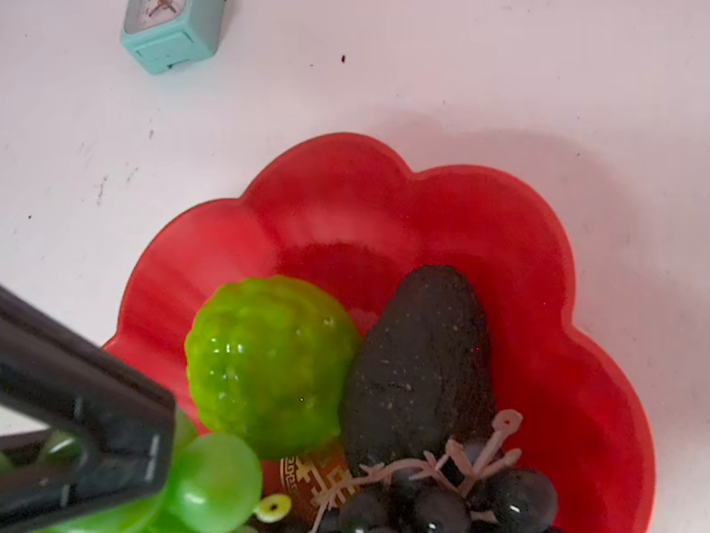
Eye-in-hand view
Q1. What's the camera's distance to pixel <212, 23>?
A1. It's roughly 16.9 in from the lens.

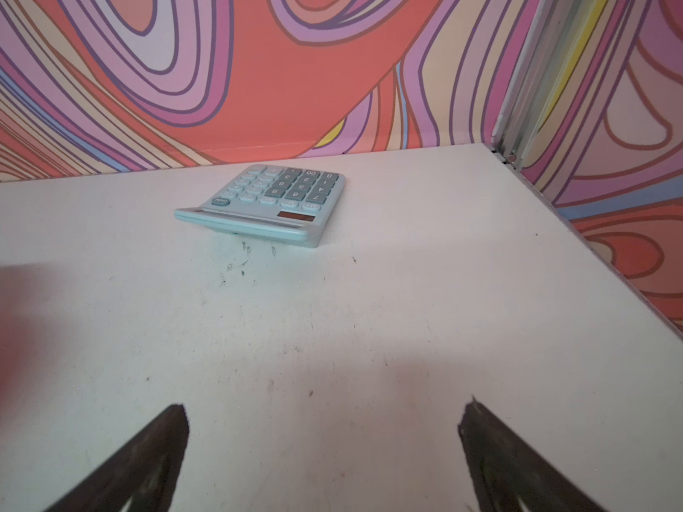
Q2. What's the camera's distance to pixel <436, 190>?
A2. It's roughly 13.0 in from the lens.

